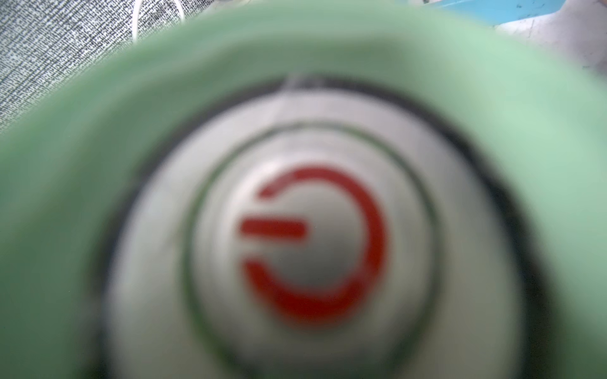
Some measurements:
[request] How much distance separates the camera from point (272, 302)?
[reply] 0.070 m
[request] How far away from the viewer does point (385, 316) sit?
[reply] 0.069 m
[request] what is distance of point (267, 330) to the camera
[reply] 0.069 m
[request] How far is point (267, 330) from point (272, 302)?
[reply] 0.008 m
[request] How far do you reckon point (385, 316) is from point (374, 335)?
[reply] 0.012 m
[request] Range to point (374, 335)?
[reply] 0.076 m
